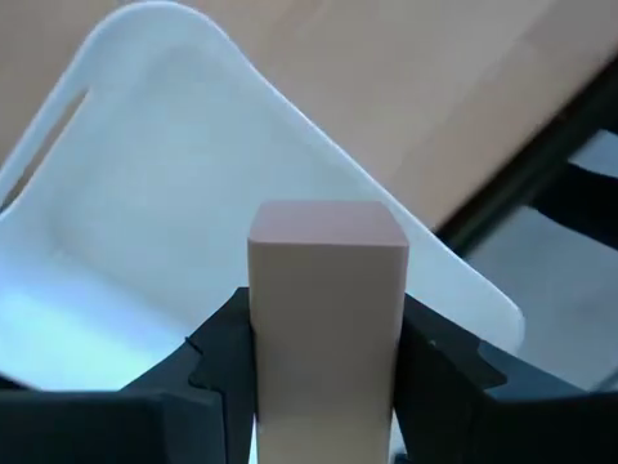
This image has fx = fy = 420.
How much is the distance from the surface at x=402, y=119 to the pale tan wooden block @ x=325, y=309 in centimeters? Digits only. 16.1
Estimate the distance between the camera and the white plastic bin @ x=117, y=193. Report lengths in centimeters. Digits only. 19.9
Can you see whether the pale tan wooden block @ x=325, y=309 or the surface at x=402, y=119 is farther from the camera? surface at x=402, y=119
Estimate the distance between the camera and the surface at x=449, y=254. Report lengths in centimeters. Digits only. 19.0
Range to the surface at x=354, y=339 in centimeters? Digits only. 8.1
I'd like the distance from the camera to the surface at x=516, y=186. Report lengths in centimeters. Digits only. 24.2
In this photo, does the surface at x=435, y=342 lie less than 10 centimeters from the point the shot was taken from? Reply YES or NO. YES
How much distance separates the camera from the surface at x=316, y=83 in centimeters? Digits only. 19.9
